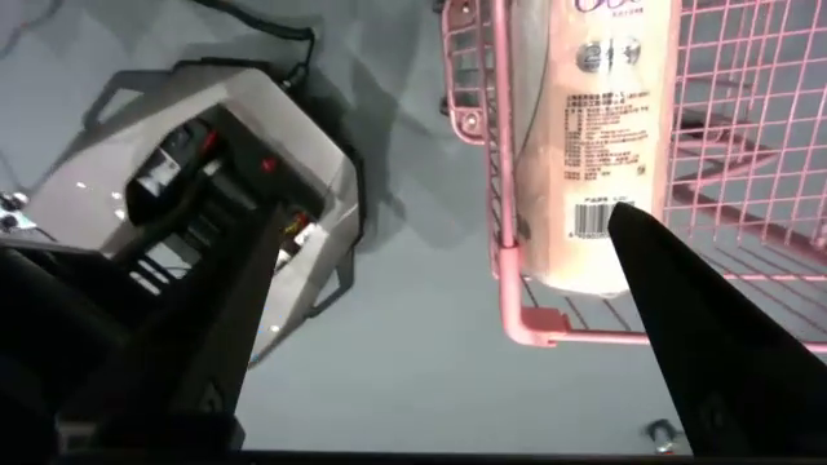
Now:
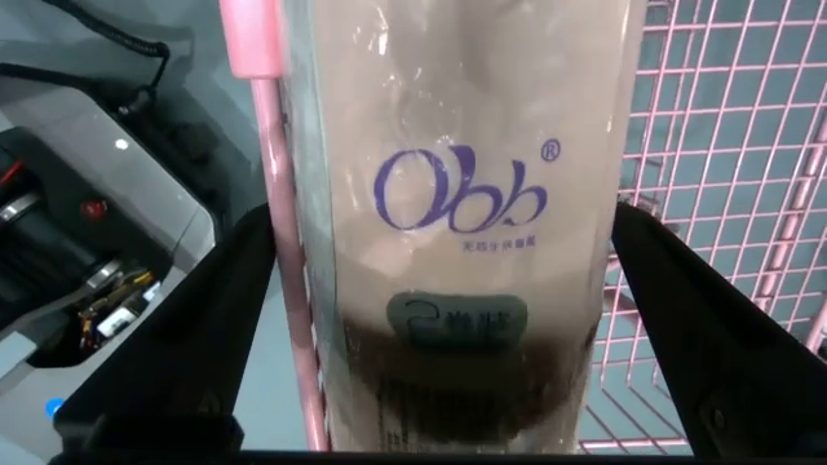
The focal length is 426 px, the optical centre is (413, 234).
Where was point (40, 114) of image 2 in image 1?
[231, 91]
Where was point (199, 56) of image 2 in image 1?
[327, 38]
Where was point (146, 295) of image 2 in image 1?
[296, 240]
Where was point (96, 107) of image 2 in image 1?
[270, 82]
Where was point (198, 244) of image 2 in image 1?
[344, 189]
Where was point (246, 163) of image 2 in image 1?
[369, 125]
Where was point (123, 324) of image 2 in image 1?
[282, 263]
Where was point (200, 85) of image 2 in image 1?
[331, 62]
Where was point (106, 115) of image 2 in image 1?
[277, 87]
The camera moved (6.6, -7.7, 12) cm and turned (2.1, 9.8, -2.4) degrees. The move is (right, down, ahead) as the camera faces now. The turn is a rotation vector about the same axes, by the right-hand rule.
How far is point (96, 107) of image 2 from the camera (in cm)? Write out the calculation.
Match in image 1: (270, 82)
Lens distortion: small
Corrected for the turn = (270, 82) rotated by (-2.1, -9.8, 2.4) degrees = (193, 81)
Parallax in x = 193 − 96 = 97 px
Pixels from centre = 193 − 413 = -220 px
Depth = (focal length × move right − pixels from centre × move ahead) ÷ parallax = (426 × 6.6 − (-220) × 12) ÷ 97 = (2811.6 − (-2640)) ÷ 97 = 5451.6 ÷ 97 = 56.2 cm
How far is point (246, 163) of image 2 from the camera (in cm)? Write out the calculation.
Match in image 1: (369, 125)
Lens distortion: small
Corrected for the turn = (369, 125) rotated by (-2.1, -9.8, 2.4) degrees = (299, 135)
Parallax in x = 299 − 246 = 53 px
Pixels from centre = 299 − 413 = -114 px
Depth = (focal length × move right − pixels from centre × move ahead) ÷ parallax = (426 × 6.6 − (-114) × 12) ÷ 53 = (2811.6 − (-1368)) ÷ 53 = 4179.6 ÷ 53 = 78.9 cm
